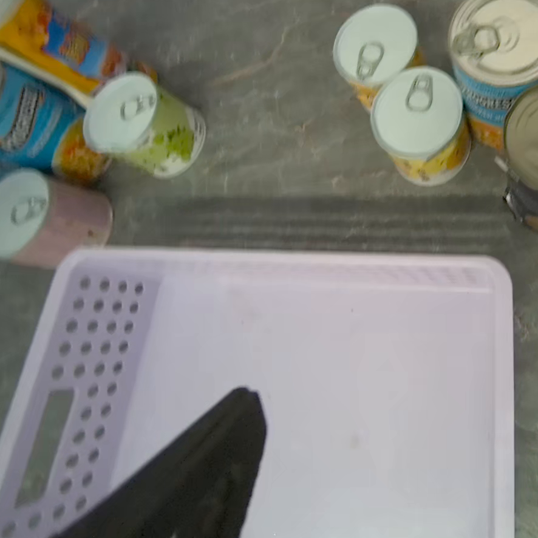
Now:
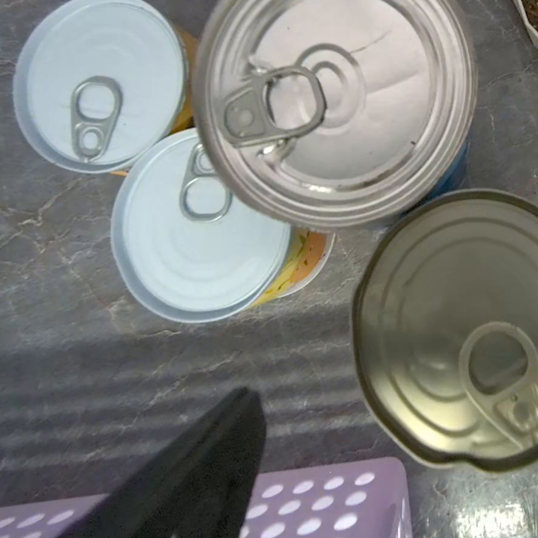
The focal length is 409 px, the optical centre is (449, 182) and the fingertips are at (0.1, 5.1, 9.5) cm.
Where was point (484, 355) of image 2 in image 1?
out of view
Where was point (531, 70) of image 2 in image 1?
out of view
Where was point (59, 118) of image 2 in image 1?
[352, 59]
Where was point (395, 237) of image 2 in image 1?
[525, 96]
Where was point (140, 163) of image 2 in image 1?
[388, 82]
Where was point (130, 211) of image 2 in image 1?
[380, 104]
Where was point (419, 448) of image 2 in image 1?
[529, 180]
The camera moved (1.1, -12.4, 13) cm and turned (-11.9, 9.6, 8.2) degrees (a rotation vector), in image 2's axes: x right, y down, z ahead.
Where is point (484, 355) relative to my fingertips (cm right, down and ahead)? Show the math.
Same point in image 1: out of view, so can't triangulate
Depth: about 11.6 cm
Right of the camera: about 1.0 cm
Down from the camera: about 4.6 cm
Offset = (right, down, depth) - fingertips = (1.0, 4.6, 11.6) - (0.1, 5.1, 9.5) = (0.9, -0.5, 2.1) cm
Would the fingertips close on that exact spot? no
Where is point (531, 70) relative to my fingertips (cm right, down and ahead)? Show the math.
Same point in image 1: out of view, so can't triangulate
Depth: about 23.3 cm
Right of the camera: about 4.6 cm
Down from the camera: about -5.9 cm
Offset = (right, down, depth) - fingertips = (4.6, -5.9, 23.3) - (0.1, 5.1, 9.5) = (4.5, -11.0, 13.8) cm
Would the fingertips close on that exact spot? no
